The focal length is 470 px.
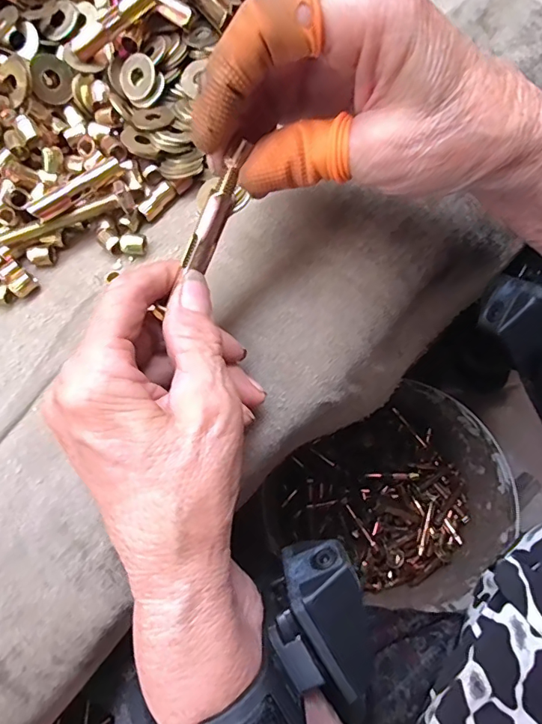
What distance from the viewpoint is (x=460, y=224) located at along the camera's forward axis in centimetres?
24.3

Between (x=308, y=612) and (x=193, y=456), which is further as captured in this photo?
(x=308, y=612)

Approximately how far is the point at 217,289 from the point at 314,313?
0.157 ft

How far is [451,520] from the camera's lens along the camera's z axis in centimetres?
56.4

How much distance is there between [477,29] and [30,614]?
36.0 cm

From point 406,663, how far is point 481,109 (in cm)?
31.4

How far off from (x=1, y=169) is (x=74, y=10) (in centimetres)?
9.6

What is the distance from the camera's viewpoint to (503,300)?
229 millimetres

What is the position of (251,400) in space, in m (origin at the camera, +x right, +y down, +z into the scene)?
(-0.008, 0.016, 0.199)

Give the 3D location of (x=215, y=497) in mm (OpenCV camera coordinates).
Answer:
(-18, 44, 152)

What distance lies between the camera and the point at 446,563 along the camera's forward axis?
0.545 meters

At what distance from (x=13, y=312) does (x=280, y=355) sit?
134 mm

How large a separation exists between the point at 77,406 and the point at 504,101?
168mm

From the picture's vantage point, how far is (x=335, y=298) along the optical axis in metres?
0.226

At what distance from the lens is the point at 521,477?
68.9 centimetres

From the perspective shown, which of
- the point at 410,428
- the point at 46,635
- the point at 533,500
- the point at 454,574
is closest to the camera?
the point at 46,635

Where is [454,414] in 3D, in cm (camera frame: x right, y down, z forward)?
(19.8, 5.6, 50.8)

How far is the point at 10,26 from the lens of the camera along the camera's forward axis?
9.31 inches

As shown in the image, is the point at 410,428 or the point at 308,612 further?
the point at 410,428

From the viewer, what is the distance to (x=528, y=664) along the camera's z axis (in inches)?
8.99

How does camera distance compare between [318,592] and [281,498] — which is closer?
[318,592]

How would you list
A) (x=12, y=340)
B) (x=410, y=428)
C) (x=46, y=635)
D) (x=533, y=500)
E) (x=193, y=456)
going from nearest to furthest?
(x=193, y=456)
(x=46, y=635)
(x=12, y=340)
(x=410, y=428)
(x=533, y=500)

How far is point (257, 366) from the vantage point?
0.712 feet
